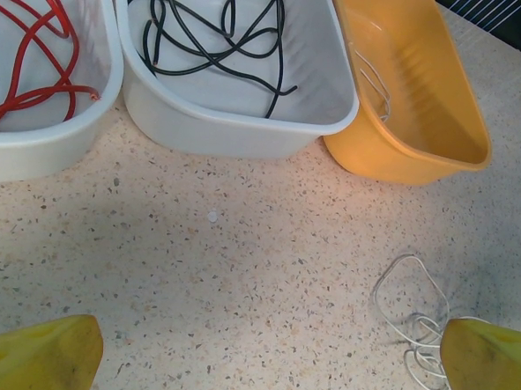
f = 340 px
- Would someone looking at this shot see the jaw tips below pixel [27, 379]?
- No.
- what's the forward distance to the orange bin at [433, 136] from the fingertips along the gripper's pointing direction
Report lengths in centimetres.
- 29.1 centimetres.
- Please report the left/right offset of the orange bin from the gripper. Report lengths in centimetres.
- 17.0 centimetres to the right.
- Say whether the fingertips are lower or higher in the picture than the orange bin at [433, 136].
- Lower.
